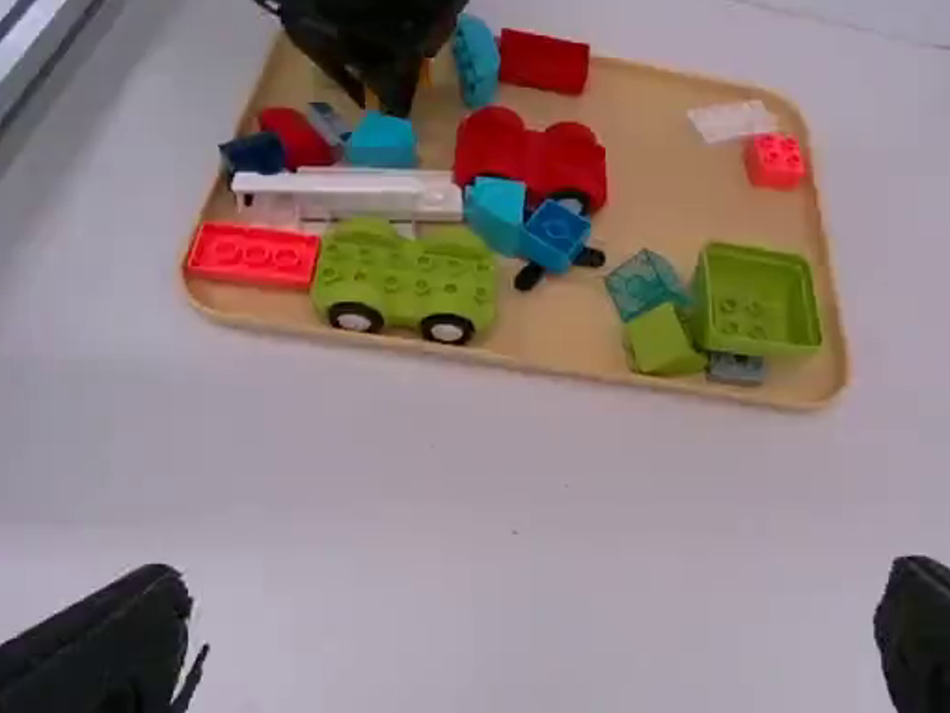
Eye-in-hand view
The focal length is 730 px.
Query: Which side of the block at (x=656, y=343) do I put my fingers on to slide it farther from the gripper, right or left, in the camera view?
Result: left
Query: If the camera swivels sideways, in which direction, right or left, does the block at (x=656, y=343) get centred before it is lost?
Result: right
